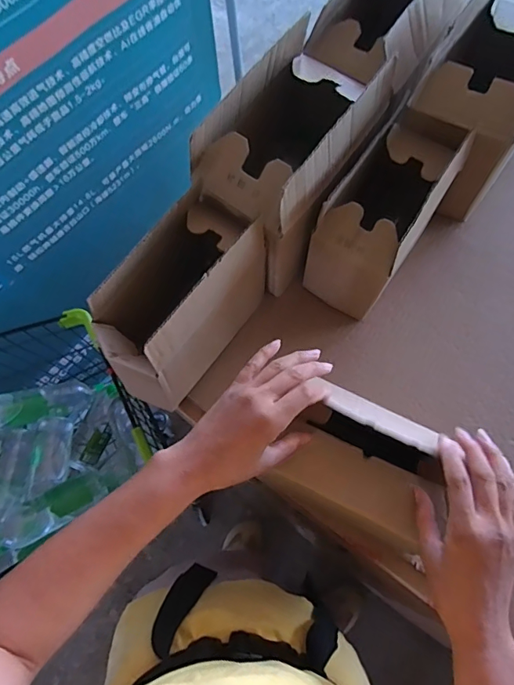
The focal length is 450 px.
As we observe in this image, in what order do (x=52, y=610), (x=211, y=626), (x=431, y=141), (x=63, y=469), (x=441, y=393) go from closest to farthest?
(x=52, y=610) < (x=211, y=626) < (x=431, y=141) < (x=441, y=393) < (x=63, y=469)

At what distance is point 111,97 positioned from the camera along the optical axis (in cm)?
68.6

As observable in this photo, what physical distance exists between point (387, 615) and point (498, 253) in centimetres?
85.9

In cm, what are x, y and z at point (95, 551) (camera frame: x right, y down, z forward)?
(-12.2, 15.8, 33.9)

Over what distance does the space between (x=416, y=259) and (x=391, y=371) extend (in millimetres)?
159

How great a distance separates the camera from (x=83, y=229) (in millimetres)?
827

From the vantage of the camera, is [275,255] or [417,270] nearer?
[275,255]

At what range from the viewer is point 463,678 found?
0.322 metres

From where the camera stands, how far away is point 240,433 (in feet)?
1.145

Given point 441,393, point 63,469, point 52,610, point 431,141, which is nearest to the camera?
point 52,610

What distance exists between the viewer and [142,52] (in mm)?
668

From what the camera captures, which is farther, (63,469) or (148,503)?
(63,469)

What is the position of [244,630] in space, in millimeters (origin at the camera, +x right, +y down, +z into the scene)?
(-11, 260, 403)

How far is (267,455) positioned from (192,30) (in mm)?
675

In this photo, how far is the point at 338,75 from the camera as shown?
500 mm

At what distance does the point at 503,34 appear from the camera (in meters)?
0.514

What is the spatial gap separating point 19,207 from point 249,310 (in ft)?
1.356

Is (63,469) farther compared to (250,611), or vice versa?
(63,469)

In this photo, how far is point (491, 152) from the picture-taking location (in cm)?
49.5

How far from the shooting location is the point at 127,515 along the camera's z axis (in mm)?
345

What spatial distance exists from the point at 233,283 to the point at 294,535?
861 millimetres

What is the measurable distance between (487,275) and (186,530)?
991mm

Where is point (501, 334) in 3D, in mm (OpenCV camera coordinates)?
(313, -10, 571)
